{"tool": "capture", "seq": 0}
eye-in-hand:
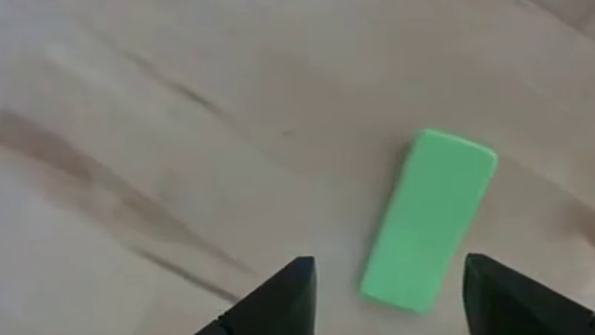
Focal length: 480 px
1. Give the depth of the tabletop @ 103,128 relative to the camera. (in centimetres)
Looks like 15.0 centimetres.
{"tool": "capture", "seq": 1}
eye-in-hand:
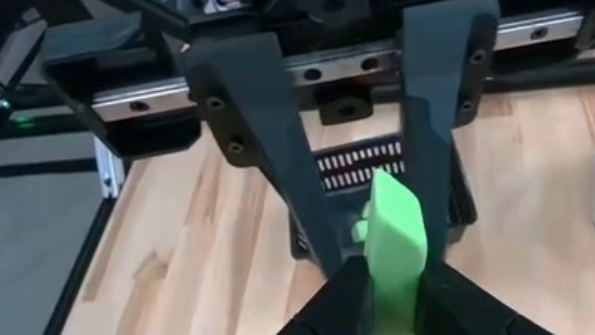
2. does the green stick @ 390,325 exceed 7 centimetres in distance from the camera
Yes.
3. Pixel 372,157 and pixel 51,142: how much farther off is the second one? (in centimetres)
Depth difference is 172.1 centimetres.
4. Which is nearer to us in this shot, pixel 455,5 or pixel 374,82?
Pixel 455,5, it seems.
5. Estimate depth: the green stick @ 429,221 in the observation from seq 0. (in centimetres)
Around 12.9 centimetres.
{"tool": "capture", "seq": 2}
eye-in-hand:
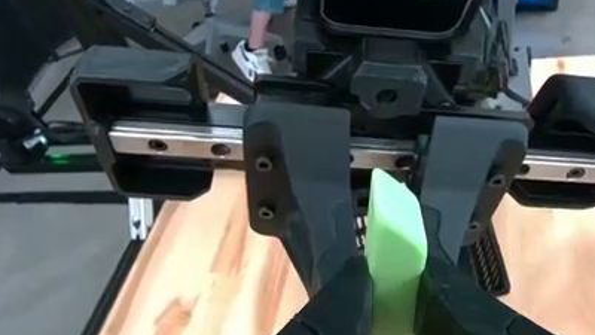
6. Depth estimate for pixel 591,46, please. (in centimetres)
Estimated at 185.7 centimetres.
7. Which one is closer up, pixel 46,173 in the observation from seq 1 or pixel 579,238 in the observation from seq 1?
Pretty sure it's pixel 579,238 in the observation from seq 1.
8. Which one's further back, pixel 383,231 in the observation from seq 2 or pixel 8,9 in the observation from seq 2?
Pixel 8,9 in the observation from seq 2 is farther.
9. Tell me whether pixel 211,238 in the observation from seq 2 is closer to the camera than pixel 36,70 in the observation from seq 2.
Yes.
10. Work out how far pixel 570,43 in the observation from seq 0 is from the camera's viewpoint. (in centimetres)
I'd estimate 11.3 centimetres.
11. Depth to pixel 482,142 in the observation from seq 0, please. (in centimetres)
That's 12.5 centimetres.
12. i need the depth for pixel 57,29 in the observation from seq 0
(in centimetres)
Close to 14.3 centimetres.
